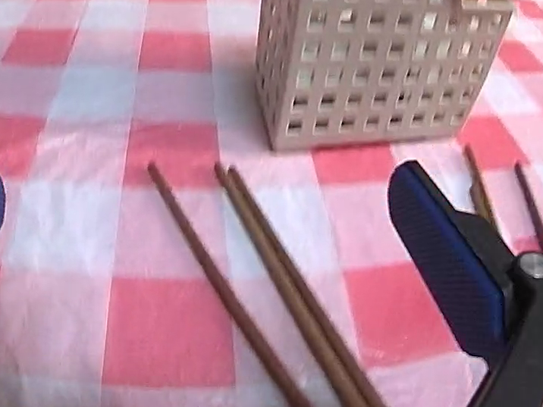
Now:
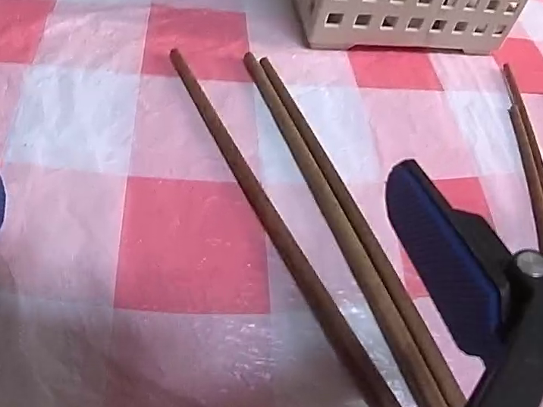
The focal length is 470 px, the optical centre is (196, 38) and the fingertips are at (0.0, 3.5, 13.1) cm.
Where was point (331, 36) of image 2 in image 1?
[293, 142]
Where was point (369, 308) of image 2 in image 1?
[327, 380]
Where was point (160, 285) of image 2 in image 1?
[141, 365]
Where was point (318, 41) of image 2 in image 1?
[282, 146]
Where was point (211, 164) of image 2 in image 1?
[184, 263]
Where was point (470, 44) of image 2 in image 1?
[430, 132]
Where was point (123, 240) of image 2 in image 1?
[109, 329]
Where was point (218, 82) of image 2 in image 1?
[191, 191]
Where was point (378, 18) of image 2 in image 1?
[335, 122]
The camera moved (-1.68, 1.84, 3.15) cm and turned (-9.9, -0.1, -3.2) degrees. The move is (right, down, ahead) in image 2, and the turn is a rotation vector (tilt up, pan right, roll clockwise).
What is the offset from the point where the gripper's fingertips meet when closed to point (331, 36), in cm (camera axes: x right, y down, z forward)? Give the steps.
Same point in image 1: (293, 142)
Lens distortion: small
Without the rotation = (293, 142) rotated by (9.9, 0.1, 3.2) degrees = (288, 64)
Parallax in x = 288 − 331 = -43 px
Pixels from centre = 288 − 196 = 92 px
Depth = (focal length × move right − pixels from centre × move ahead) / parallax = (470 × (-1.68) − 92 × 3.15) / (-43) = (-789.6 − 289.8) / (-43) = -1079.4 / (-43) = 25.1 cm
Right of the camera ≈ 7.4 cm
Down from the camera ≈ -0.1 cm
From the fingertips = (right, down, depth) − fingertips = (7.4, -0.1, 25.1) − (0.0, 3.5, 13.1) = (7.4, -3.6, 12.0) cm
Would the fingertips close on that exact spot? no
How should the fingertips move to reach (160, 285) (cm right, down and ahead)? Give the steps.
Same point in image 1: (141, 365)
Lens distortion: too large to triangulate
Depth ≈ 15.2 cm
Right of the camera ≈ -1.3 cm
Down from the camera ≈ 8.9 cm
From the fingertips = (right, down, depth) − fingertips = (-1.3, 8.9, 15.2) − (0.0, 3.5, 13.1) = (-1.3, 5.4, 2.1) cm
Would the fingertips close on that exact spot? no
